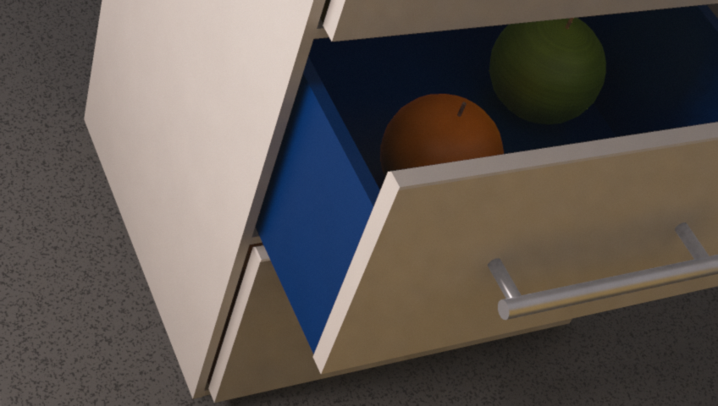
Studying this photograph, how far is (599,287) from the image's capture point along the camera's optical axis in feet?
2.364

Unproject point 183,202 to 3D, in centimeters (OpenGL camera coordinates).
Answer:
(-11.6, 0.0, -87.5)

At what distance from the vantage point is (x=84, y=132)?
1053mm

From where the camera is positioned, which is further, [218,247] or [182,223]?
[182,223]

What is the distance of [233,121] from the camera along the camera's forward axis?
77.4 centimetres

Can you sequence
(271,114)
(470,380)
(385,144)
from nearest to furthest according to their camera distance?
(271,114) < (385,144) < (470,380)

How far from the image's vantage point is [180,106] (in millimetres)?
852

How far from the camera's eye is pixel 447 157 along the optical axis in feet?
2.593

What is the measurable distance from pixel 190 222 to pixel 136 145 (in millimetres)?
107

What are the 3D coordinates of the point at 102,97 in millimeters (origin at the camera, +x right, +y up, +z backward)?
(-195, 80, -1008)

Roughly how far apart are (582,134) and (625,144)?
242mm

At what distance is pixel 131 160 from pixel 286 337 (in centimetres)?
18.8

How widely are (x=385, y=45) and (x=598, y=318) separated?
0.295 meters

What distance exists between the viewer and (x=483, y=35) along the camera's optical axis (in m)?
0.975

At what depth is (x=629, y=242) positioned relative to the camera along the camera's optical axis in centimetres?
76.6

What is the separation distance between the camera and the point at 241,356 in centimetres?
87.5

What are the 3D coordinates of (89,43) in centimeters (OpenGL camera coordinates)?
(-22.8, 13.5, -112.1)

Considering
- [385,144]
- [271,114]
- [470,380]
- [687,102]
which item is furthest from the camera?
[470,380]

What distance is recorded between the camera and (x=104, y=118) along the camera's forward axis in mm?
1010

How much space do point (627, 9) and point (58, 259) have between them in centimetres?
45.5

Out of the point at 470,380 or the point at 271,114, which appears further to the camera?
the point at 470,380

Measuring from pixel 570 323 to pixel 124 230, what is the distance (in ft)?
1.170

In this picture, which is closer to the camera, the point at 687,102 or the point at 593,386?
the point at 687,102
